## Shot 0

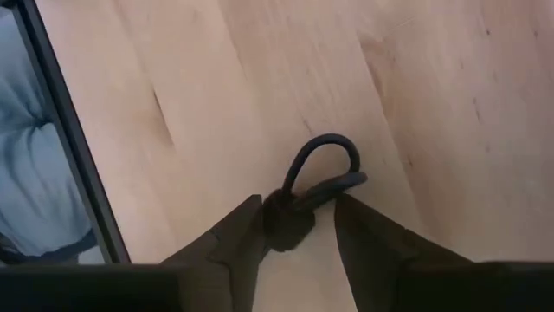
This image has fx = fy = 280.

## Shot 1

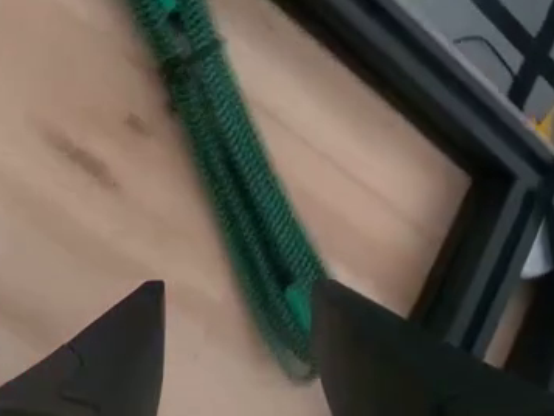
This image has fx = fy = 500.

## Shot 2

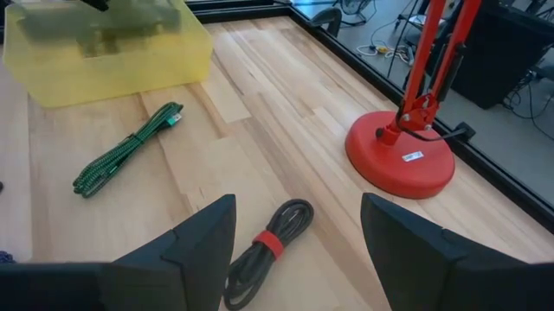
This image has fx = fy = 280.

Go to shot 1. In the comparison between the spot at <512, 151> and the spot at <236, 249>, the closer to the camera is the spot at <236, 249>.
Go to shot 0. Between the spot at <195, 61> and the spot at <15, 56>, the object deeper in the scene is the spot at <15, 56>.
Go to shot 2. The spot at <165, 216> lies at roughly 29.3 cm from the camera.
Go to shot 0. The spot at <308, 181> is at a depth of 10.8 cm.
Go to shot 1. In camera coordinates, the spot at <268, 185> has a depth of 16.6 cm.
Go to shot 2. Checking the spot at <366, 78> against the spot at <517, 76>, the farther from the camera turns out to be the spot at <517, 76>.
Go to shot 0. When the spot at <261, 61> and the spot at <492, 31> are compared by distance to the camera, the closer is the spot at <492, 31>.
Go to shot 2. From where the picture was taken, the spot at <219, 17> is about 60.7 cm away.
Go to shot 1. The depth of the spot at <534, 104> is 164.6 cm.
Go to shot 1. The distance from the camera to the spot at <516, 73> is 161.0 cm.
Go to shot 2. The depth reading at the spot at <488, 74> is 203.6 cm.
